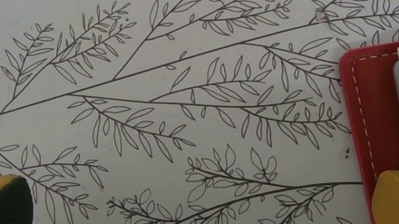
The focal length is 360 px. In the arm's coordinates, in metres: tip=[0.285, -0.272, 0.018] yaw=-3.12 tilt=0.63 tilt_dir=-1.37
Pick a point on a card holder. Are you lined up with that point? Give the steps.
Card holder: at (361, 114)
Spot straight below the gripper: (206, 184)
Offset right in the image ≈ 0.044 m
Offset up in the image ≈ 0.019 m
Image right, in the arm's axes = (cos(yaw), sin(yaw)) = (cos(-3.12), sin(-3.12)) = (-1.000, -0.022)
Image up, in the arm's axes = (-sin(yaw), cos(yaw)) = (0.022, -1.000)
Move = offset right · image right + offset up · image up = 0.044 · (-1.000, -0.022) + 0.019 · (0.022, -1.000) = (-0.044, -0.020) m
New position = tip + move = (0.285, -0.272) + (-0.044, -0.020) = (0.241, -0.292) m
Distance to move = √((-0.044)² + (-0.020)²) = 0.048 m
Lined up (within 0.02 m)? 0.048 ≥ 0.02, so no
